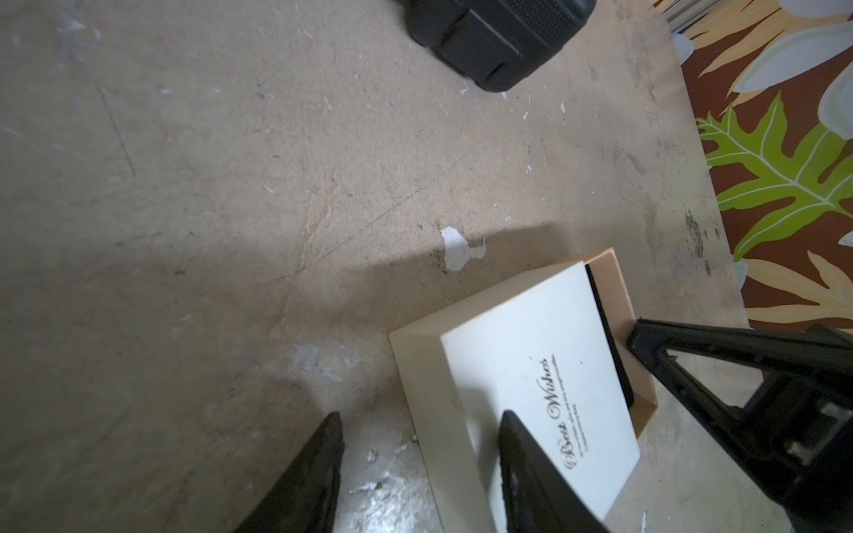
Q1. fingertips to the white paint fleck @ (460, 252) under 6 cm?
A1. No

